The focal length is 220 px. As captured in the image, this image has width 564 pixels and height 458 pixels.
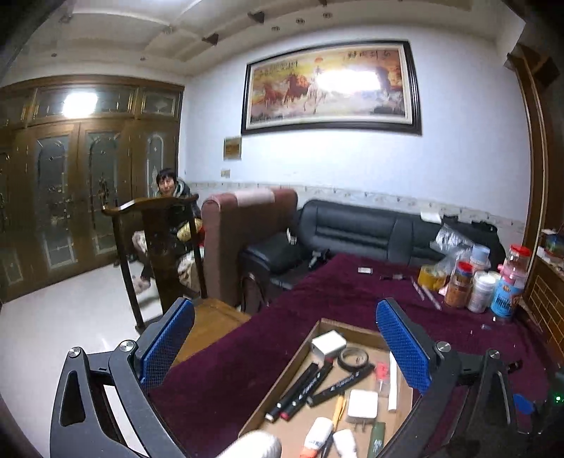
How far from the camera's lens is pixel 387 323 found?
9.2 cm

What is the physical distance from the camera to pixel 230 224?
138.9 centimetres

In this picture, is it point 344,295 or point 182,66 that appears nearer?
point 344,295

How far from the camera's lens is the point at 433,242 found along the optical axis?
1251 millimetres

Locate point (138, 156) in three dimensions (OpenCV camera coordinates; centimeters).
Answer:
(-199.9, -112.8, 234.8)

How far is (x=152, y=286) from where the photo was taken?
1.774 m

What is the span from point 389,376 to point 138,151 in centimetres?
332.6

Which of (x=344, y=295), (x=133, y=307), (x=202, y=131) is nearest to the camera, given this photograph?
(x=344, y=295)

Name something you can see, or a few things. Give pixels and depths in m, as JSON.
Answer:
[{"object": "cardboard tray", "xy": [282, 379], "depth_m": 0.278}, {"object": "counter", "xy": [353, 296], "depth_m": 0.563}, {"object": "tape roll", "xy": [353, 358], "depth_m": 0.345}, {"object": "white box", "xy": [329, 344], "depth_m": 0.357}, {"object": "white charger", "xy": [362, 404], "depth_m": 0.224}]

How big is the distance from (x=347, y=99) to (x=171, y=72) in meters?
2.728

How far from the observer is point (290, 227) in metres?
1.905

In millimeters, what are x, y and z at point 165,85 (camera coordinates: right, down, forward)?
(-1773, -2294, 2288)

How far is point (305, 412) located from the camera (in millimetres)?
237

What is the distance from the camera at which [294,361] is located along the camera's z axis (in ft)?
1.036

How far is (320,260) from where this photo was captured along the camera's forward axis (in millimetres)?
1597

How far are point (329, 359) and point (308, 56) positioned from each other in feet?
8.186

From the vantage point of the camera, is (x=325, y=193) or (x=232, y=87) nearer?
(x=325, y=193)

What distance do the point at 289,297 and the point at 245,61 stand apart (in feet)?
9.444
